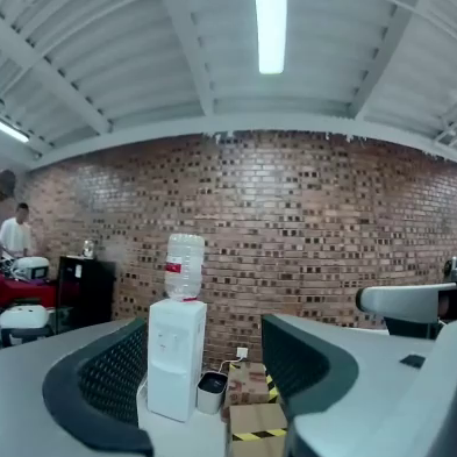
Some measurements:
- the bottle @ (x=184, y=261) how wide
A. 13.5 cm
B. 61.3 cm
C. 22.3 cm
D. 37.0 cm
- C
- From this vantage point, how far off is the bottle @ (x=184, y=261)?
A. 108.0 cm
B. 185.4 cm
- A
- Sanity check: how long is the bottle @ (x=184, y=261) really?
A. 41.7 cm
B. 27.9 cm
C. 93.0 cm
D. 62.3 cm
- A
